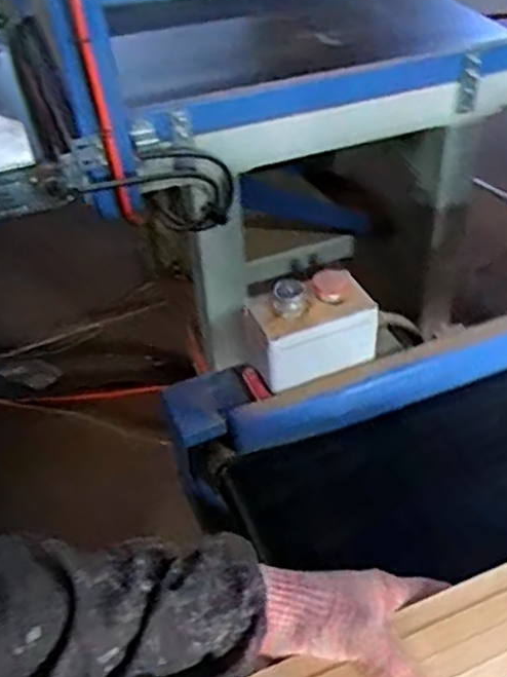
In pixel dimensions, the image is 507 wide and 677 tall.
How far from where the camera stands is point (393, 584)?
53.6 centimetres

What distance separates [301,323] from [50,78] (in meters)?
1.563

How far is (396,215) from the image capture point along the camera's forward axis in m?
2.012

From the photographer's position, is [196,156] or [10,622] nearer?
[10,622]

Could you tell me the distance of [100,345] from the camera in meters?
2.108

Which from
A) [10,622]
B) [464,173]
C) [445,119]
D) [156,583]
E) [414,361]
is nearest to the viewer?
[10,622]

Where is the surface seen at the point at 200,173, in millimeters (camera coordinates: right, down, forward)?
(-100, -319, 1340)

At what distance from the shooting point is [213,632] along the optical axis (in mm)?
457

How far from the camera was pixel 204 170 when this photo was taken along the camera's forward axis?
133.7 centimetres

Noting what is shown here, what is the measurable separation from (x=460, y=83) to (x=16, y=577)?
1337 millimetres

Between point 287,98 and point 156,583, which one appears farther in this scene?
point 287,98

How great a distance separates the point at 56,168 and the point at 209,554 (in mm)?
965

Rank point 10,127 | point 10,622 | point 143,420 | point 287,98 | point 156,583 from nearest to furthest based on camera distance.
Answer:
1. point 10,622
2. point 156,583
3. point 10,127
4. point 287,98
5. point 143,420

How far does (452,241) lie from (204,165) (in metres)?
0.679

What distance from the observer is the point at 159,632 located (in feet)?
1.464

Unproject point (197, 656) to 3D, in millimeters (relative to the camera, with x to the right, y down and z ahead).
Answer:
(-37, 215, 475)

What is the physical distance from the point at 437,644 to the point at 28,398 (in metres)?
1.706

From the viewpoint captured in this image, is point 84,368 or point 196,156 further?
point 84,368

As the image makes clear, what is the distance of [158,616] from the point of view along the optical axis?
1.465 feet

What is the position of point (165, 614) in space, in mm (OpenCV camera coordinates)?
(-55, 175, 448)

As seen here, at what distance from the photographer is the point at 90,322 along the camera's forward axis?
7.620 ft

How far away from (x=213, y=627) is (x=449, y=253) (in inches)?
54.43

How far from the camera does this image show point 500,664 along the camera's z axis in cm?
49.5
